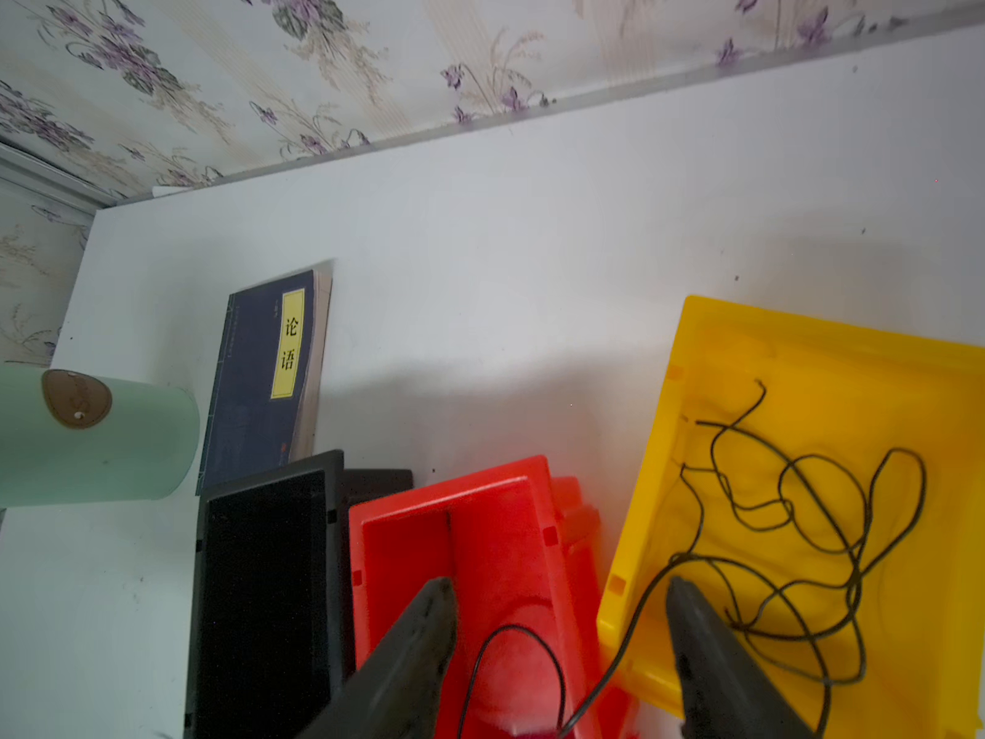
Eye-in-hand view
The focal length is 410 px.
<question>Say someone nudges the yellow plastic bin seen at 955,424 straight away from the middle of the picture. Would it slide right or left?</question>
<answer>Right</answer>
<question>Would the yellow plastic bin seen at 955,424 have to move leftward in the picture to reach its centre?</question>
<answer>Yes</answer>
